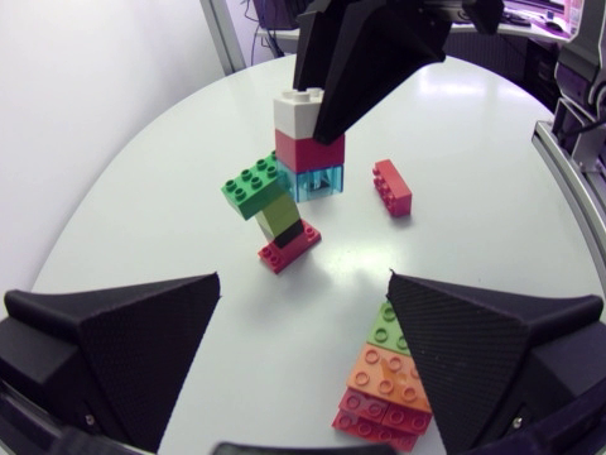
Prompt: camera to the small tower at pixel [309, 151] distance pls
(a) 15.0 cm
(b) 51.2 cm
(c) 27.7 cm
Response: a

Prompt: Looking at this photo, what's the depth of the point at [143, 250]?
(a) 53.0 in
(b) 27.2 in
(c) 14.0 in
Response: c

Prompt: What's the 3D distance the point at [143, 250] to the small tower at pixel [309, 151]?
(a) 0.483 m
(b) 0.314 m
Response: b

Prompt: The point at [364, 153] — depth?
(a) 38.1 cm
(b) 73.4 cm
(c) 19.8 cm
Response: a

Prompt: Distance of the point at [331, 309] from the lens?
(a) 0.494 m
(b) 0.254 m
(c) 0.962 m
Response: b

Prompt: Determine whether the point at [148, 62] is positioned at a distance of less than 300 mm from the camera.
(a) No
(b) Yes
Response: a

